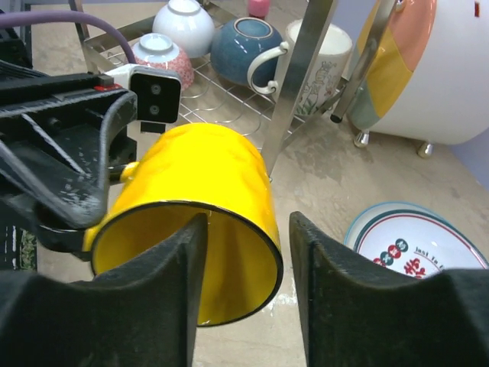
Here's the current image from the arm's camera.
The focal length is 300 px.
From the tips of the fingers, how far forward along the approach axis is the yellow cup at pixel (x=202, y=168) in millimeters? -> ~10 mm
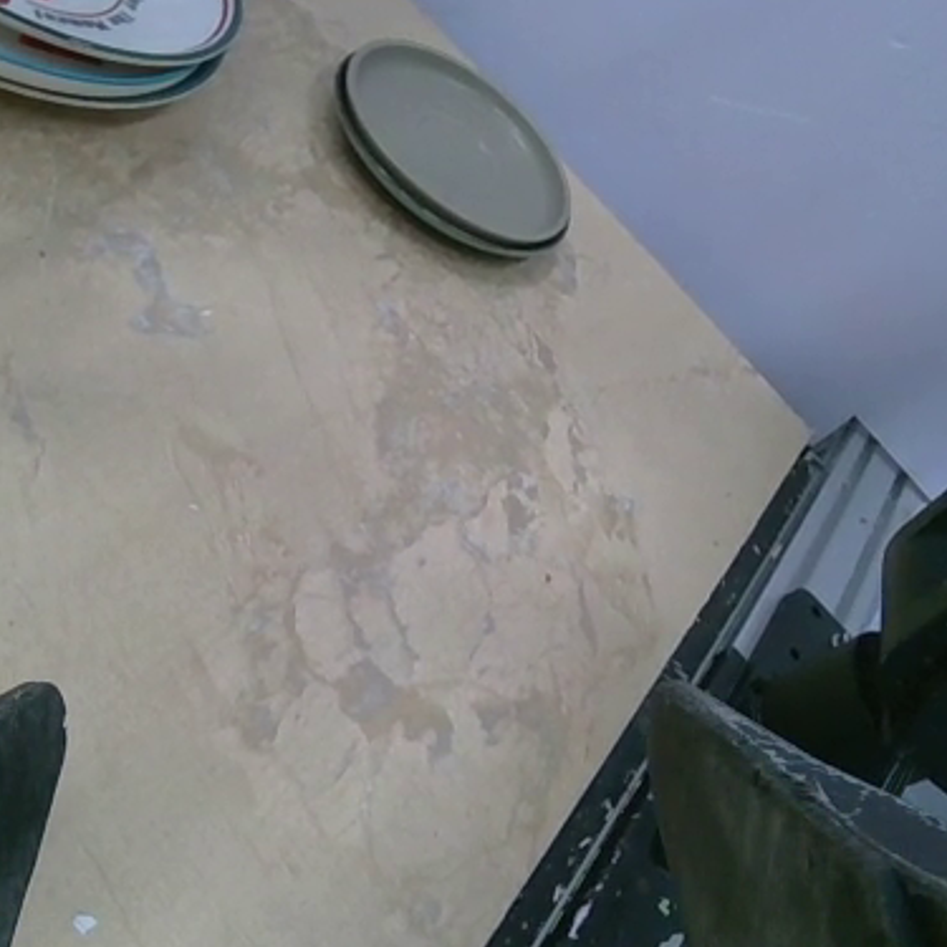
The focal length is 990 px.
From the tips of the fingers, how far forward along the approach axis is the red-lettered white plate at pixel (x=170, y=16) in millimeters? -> ~392 mm
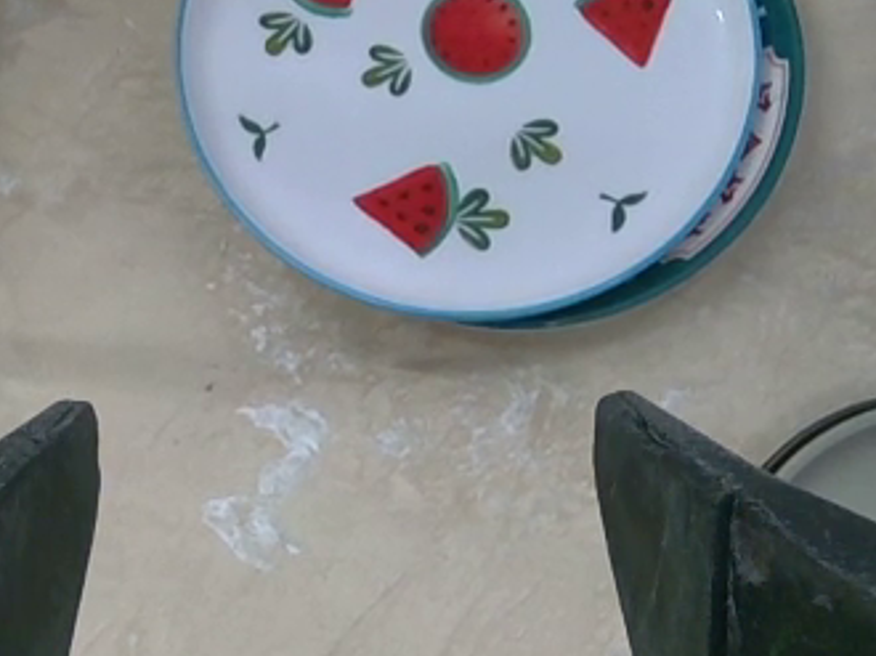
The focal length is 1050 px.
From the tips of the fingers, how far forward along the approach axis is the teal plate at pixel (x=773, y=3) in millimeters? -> ~229 mm
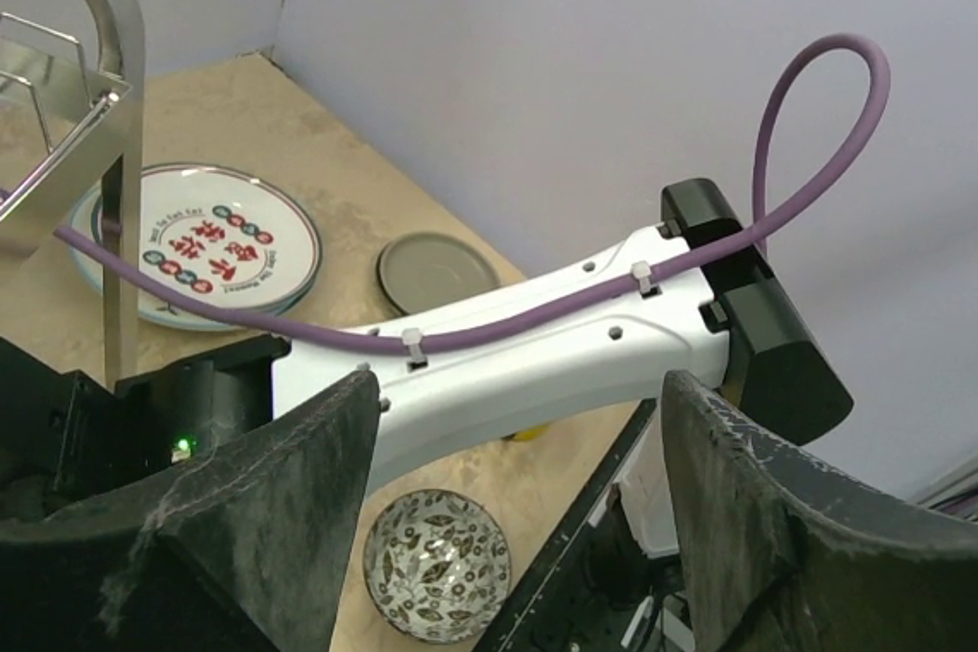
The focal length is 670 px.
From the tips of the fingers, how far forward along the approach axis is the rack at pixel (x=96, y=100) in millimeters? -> ~148 mm
